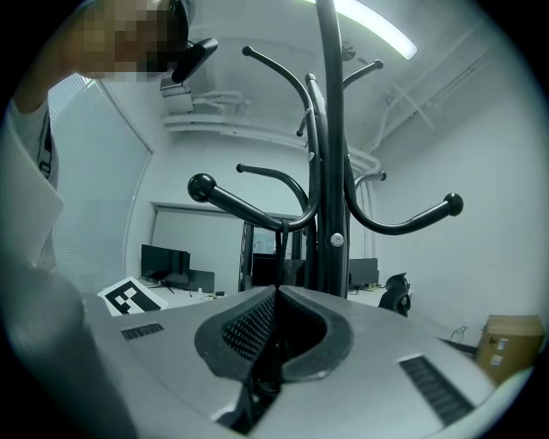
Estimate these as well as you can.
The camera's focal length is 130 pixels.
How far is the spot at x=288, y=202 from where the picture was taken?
I'd say 1.8 meters.
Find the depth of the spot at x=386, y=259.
It's about 1.8 meters away.
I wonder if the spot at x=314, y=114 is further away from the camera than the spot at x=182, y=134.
no
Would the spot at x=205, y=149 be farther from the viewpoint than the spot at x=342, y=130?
yes
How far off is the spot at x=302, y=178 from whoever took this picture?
It's roughly 1.9 meters from the lens.
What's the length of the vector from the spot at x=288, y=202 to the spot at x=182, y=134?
Best guess: 2.1 meters.
